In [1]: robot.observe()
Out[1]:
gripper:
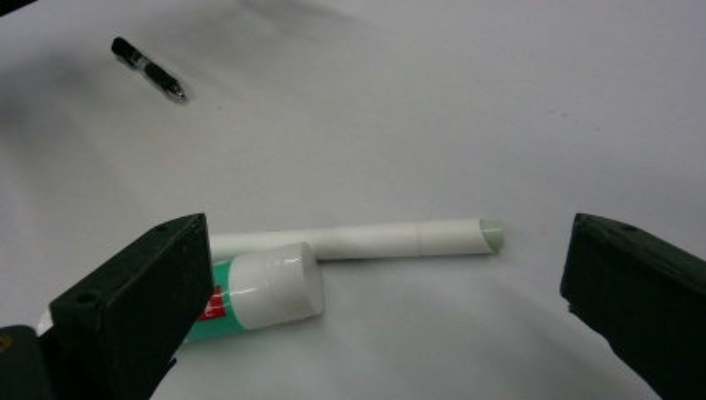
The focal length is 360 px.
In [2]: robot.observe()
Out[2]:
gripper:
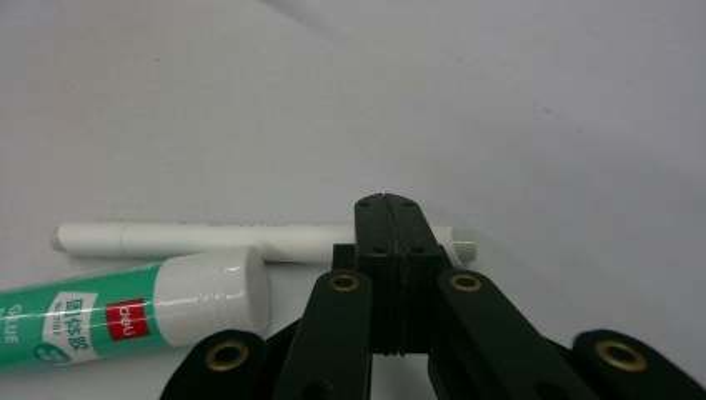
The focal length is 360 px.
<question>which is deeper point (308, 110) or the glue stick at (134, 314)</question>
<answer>point (308, 110)</answer>
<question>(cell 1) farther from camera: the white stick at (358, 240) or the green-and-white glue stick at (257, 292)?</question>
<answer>white stick</answer>
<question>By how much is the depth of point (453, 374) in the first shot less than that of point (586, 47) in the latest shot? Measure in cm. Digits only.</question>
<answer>5.9</answer>
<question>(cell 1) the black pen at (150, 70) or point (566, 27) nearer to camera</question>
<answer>point (566, 27)</answer>
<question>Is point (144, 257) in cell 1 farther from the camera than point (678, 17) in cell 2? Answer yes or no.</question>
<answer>no</answer>
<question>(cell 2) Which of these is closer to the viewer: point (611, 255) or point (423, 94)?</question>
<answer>point (611, 255)</answer>
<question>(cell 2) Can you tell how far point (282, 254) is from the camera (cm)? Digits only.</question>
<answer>12.2</answer>
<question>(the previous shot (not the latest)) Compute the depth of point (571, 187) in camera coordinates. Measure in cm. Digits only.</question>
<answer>14.1</answer>
